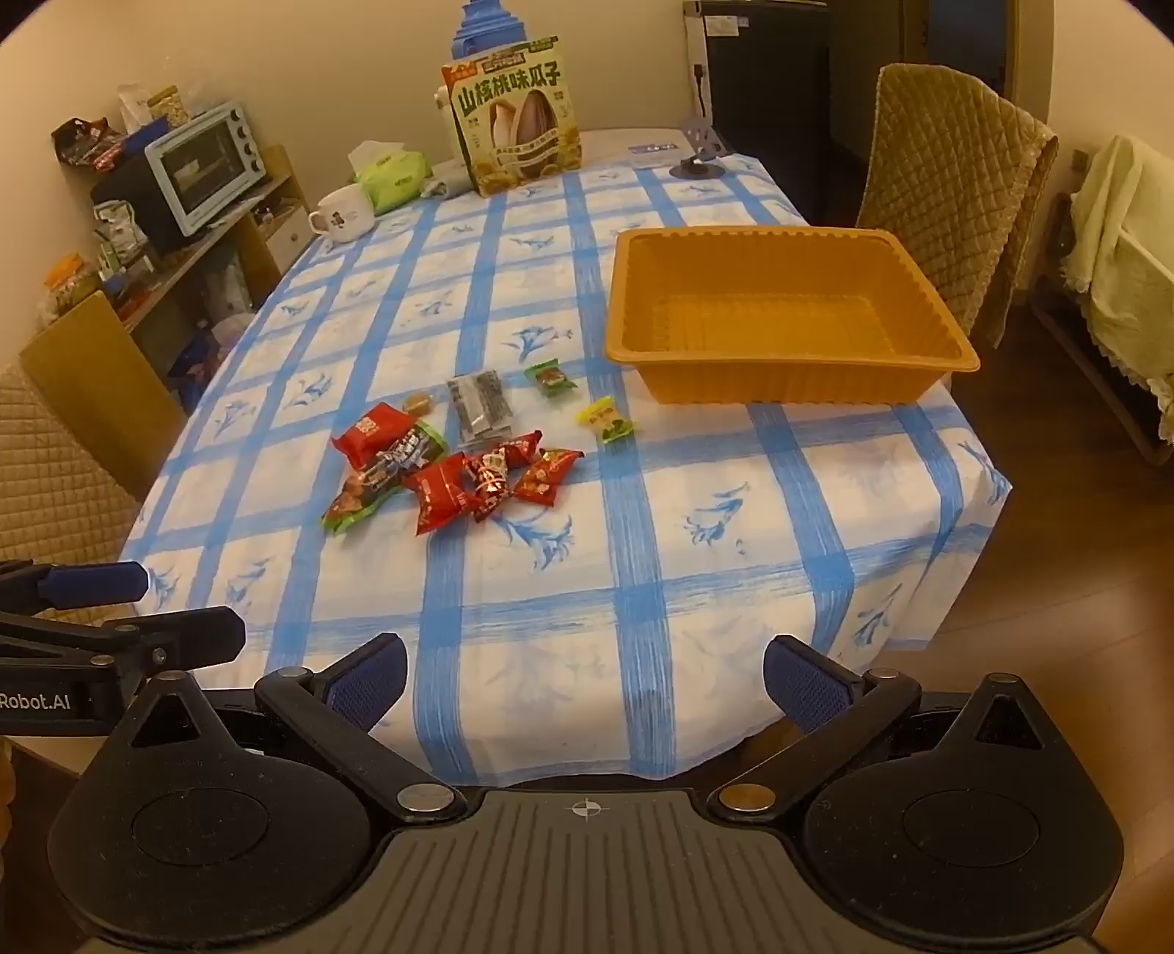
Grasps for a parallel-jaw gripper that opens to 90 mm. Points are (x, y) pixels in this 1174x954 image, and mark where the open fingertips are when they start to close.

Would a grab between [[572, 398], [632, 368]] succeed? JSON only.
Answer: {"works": false, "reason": "slips"}

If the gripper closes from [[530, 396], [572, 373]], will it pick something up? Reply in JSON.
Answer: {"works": true}

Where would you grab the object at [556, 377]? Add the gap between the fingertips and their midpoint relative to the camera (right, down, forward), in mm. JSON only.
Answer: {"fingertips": [[528, 396], [574, 374]], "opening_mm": 43, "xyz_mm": [-28, -101, 447]}

